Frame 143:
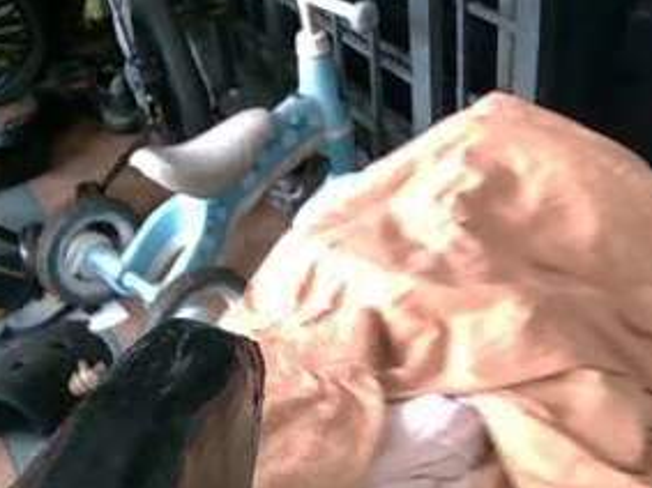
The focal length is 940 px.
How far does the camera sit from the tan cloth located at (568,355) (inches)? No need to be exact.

roughly 13 inches

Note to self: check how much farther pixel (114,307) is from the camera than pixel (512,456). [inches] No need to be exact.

roughly 43 inches

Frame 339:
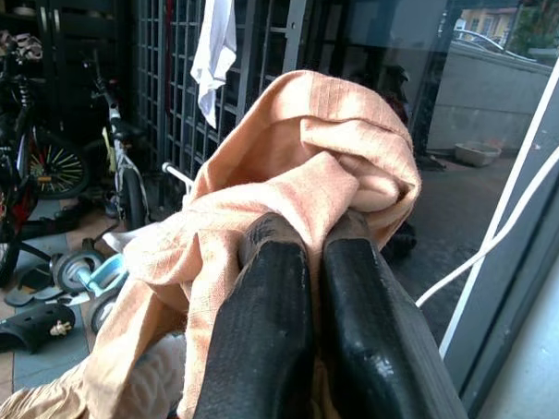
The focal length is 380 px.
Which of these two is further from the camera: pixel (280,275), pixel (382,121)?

pixel (382,121)

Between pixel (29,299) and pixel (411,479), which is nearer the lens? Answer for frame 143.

pixel (411,479)

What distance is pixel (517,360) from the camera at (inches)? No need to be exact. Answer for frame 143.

roughly 13 inches

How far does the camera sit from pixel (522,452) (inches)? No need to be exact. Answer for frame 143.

roughly 12 inches

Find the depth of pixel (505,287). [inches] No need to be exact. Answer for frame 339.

roughly 25 inches

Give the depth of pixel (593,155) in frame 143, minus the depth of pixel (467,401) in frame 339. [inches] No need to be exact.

-12 inches

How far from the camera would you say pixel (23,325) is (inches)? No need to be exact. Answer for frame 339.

roughly 42 inches

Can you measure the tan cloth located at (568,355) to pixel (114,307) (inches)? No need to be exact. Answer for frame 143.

roughly 45 inches

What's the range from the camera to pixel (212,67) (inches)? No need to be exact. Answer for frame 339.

roughly 42 inches

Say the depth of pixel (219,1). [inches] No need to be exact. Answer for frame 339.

roughly 40 inches

